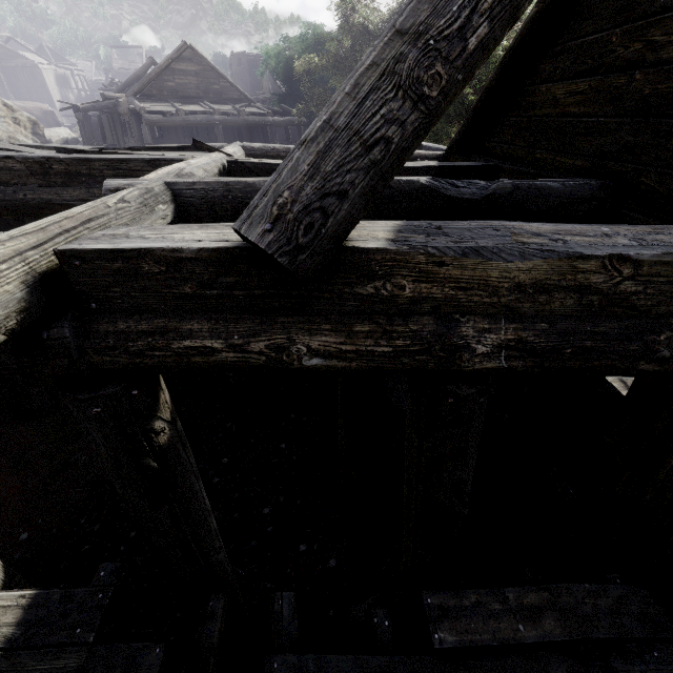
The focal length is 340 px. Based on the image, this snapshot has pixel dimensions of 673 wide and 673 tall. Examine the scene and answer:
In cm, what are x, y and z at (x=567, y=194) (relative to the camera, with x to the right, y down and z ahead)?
(219, -135, 319)

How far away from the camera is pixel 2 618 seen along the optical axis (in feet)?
9.27

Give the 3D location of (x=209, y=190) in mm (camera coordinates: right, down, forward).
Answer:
(-1158, -1331, 3076)

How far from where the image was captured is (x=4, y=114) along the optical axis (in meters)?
21.0

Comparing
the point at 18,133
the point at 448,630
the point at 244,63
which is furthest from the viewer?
the point at 244,63

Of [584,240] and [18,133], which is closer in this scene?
[584,240]

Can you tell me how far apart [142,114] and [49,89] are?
49005mm

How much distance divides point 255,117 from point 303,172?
27.4m

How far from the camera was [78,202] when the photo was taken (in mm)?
5074

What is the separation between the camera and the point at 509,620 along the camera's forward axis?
9.40 ft

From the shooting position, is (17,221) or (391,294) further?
(17,221)

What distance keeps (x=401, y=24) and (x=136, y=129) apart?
26.6 m

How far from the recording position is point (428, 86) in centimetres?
146

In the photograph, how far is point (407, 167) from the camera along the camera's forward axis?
506cm

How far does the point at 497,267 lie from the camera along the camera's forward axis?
5.73ft

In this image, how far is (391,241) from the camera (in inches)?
68.4

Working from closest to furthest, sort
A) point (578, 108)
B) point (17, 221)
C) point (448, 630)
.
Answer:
point (448, 630), point (578, 108), point (17, 221)

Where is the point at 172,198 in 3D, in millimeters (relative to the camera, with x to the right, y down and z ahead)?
(-1486, -1257, 3059)

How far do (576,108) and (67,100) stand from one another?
77.3 metres

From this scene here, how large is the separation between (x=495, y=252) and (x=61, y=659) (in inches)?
168

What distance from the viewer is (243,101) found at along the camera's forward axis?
2488cm

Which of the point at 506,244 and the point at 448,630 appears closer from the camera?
the point at 506,244

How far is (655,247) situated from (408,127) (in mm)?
1513
